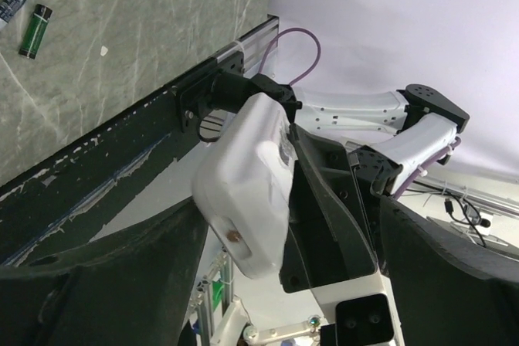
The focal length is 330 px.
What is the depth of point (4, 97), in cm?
25.7
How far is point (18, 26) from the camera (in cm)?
25.2
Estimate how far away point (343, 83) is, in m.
0.80
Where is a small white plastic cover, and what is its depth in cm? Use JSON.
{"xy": [242, 180], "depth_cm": 11.3}
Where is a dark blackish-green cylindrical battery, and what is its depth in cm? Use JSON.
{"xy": [42, 13], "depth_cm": 25.8}
